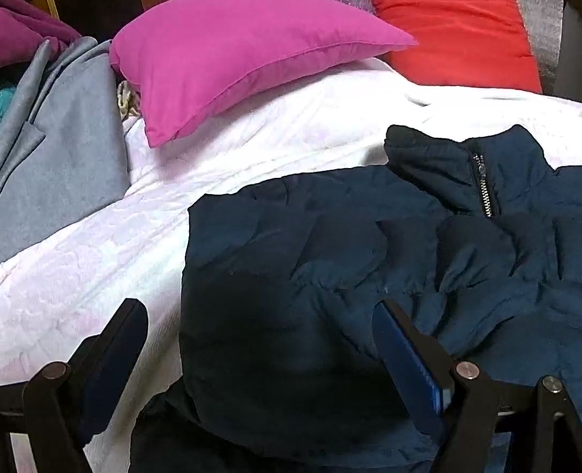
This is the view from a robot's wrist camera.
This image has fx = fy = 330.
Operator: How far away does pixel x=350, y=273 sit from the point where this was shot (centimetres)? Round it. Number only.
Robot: 20
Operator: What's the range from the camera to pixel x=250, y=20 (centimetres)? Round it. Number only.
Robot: 34
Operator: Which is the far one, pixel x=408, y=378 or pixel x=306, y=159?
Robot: pixel x=306, y=159
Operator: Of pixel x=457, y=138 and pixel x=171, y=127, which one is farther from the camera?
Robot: pixel x=457, y=138
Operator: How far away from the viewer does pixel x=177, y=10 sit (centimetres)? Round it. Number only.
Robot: 35
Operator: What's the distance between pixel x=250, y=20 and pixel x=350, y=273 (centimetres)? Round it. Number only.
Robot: 33
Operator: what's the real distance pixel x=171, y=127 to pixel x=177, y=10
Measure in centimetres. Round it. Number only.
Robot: 20
